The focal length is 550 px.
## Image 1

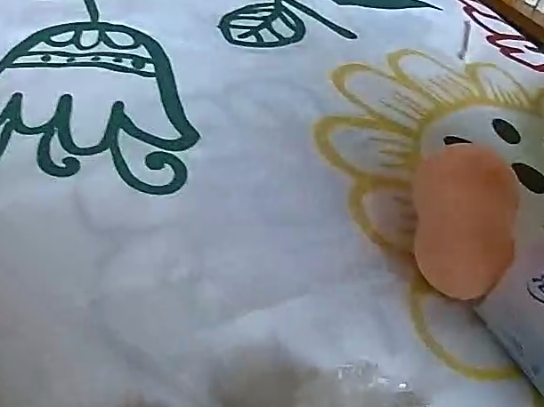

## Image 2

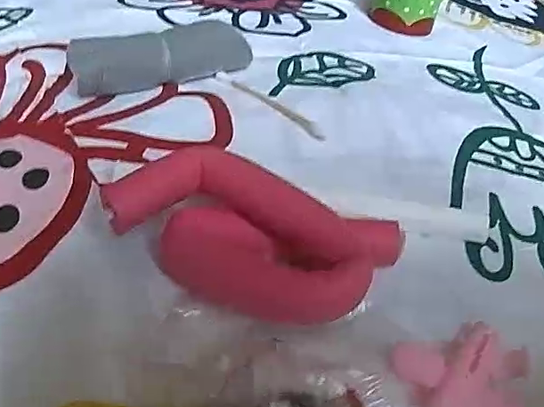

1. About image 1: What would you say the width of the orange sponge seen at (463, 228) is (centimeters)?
3.3 cm
